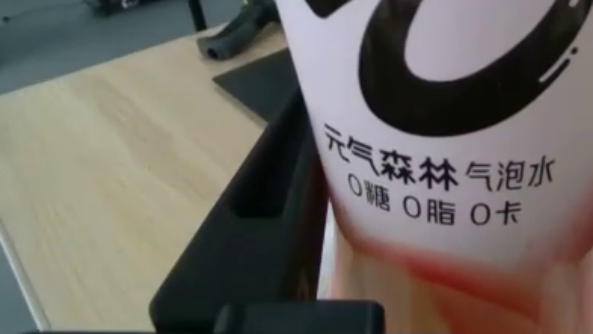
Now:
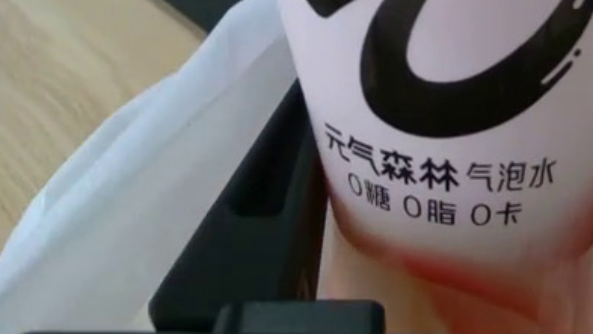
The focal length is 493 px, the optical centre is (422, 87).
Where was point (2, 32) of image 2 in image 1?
[134, 133]
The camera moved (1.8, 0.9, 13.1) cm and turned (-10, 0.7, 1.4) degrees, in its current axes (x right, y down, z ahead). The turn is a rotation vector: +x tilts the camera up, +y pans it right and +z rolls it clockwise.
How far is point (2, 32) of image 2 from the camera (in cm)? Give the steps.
Same point in image 1: (134, 133)
Lens distortion: small
Without the rotation = (134, 133) rotated by (10, -0.7, -1.4) degrees = (127, 54)
Parallax in x = 127 - 2 = 125 px
Pixels from centre = 127 - 422 = -295 px
Depth = (focal length · move right - pixels from centre · move ahead) / parallax = (493 · 1.8 - (-295) · 13.1) / 125 = (887.4 - (-3864.5)) / 125 = 4751.9 / 125 = 38.0 cm
